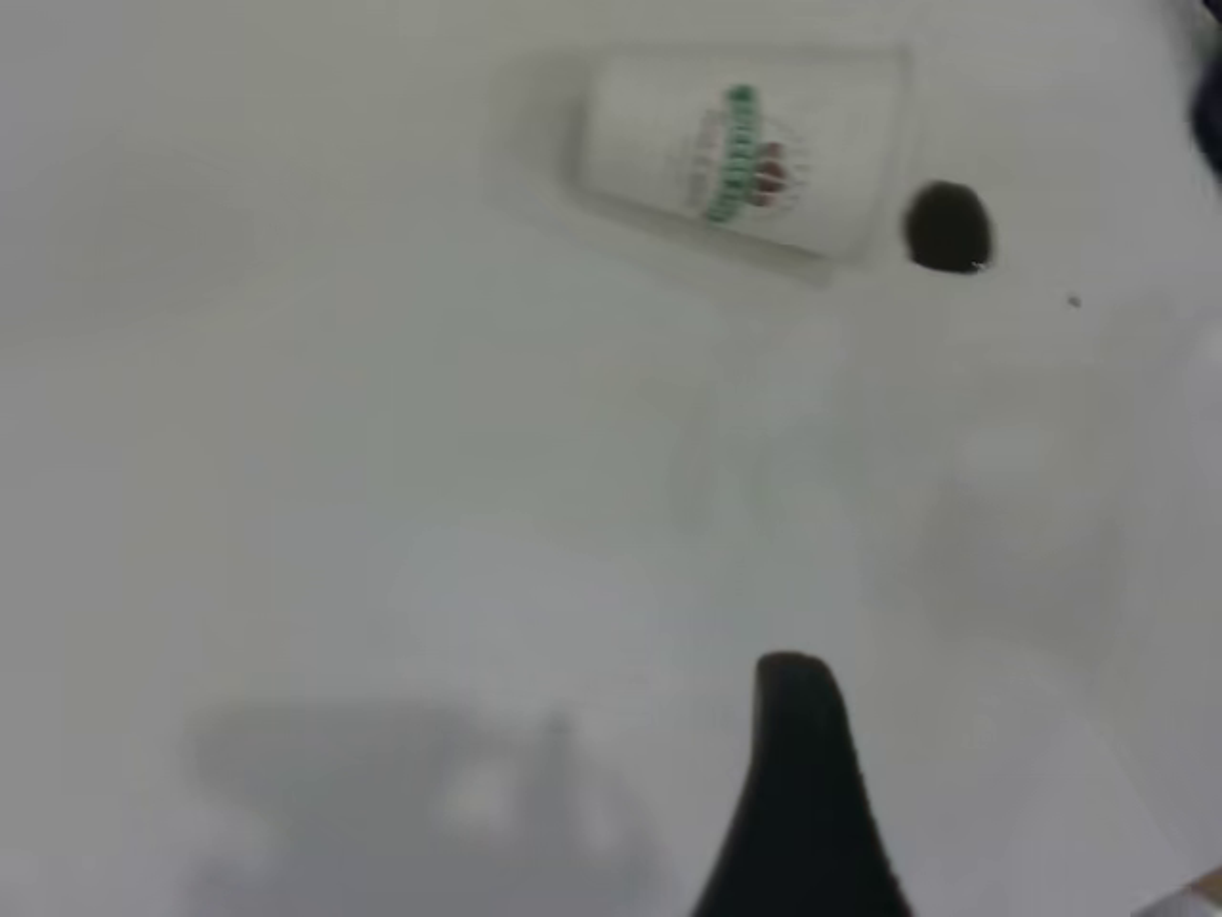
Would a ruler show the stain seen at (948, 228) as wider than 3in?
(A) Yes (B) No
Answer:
(B) No
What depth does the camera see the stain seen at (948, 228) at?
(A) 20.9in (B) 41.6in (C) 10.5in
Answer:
(A) 20.9in
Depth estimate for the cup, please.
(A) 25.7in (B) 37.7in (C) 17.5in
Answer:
(C) 17.5in
